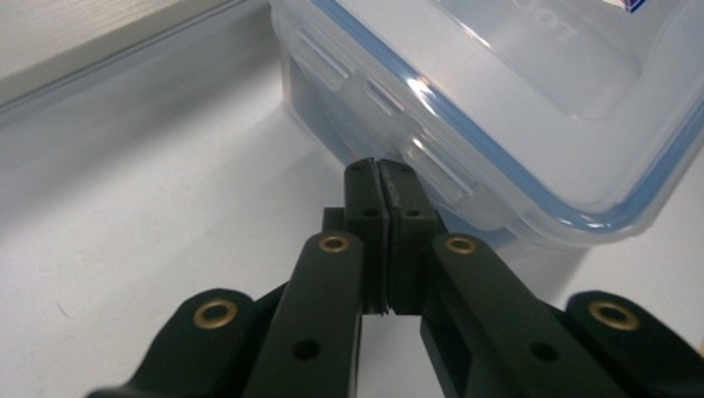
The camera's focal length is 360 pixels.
Input: Tell me the distance from the viewpoint to the box at column 513, row 106. Reply in plain English.
Output: I'd estimate 18 cm.
Input: Of the spot at pixel column 138, row 337 and the spot at pixel column 615, row 229, is the latter farther from the camera? Return a boolean.
Output: false
Input: The spot at pixel column 68, row 266 and the spot at pixel column 387, row 221: which is further from the camera? Reply in plain English.
Output: Probably the spot at pixel column 68, row 266.
Input: Could you estimate how far the spot at pixel column 180, row 53 is from the camera? Reply in plain English.
Output: Roughly 16 cm.
